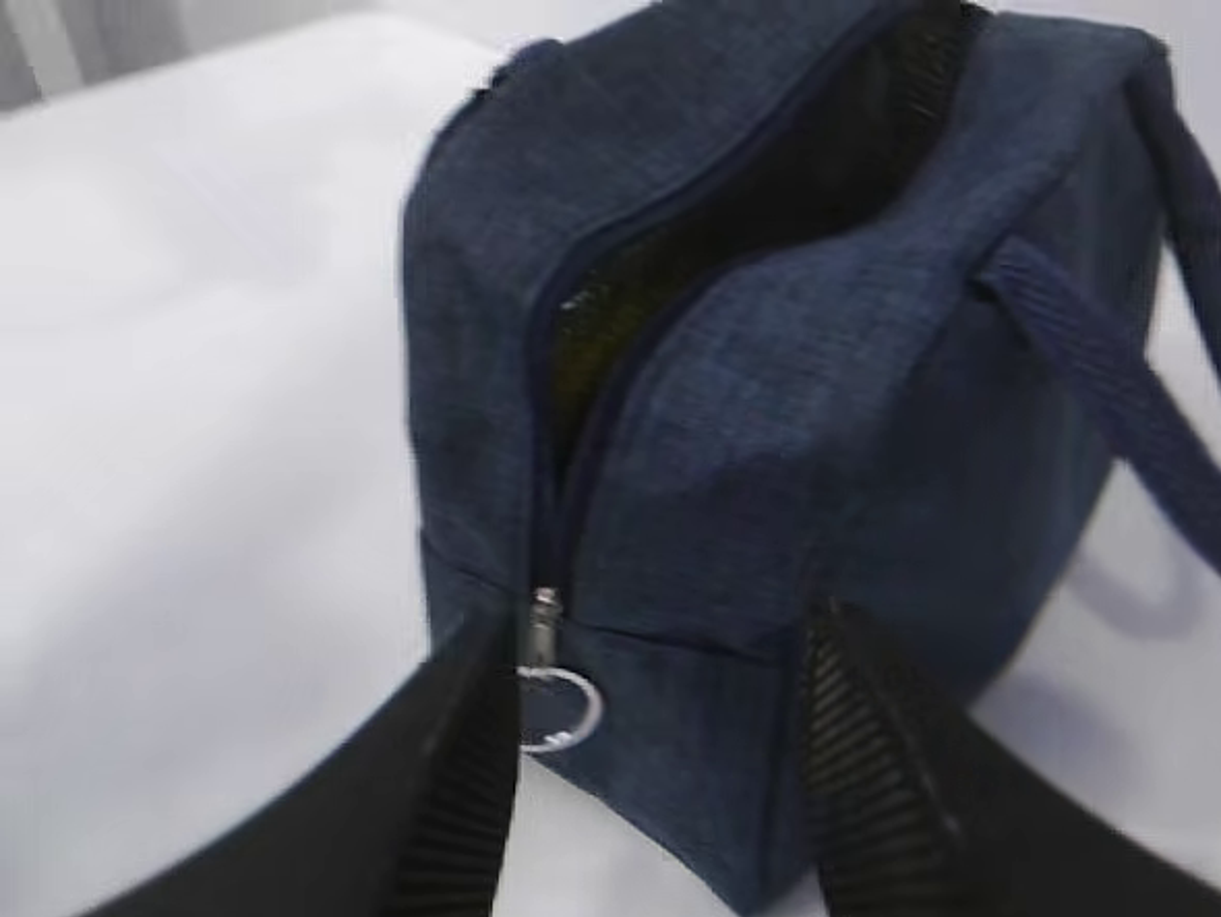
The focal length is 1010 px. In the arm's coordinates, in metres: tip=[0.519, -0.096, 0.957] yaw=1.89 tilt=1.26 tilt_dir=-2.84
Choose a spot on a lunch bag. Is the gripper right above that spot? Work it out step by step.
Lunch bag: pixel (828, 412)
Spot straight below the gripper: below the picture
Offset right in the picture ~ 0.034 m
Offset up in the picture ~ 0.070 m
Picture right, in the arm's axes = (cos(yaw), sin(yaw)) = (cos(1.89), sin(1.89)) = (-0.314, 0.949)
Picture up, in the arm's axes = (-sin(yaw), cos(yaw)) = (-0.949, -0.314)
Move = offset right * picture right + offset up * picture up = 0.034 * (-0.314, 0.949) + 0.070 * (-0.949, -0.314) = (-0.077, 0.010) m
New position = tip + move = (0.519, -0.096) + (-0.077, 0.010) = (0.442, -0.086) m
Distance to move = sqrt((-0.077)**2 + 0.010**2) = 0.078 m
Lined up (within 0.02 m)? 0.078 >= 0.02, so no
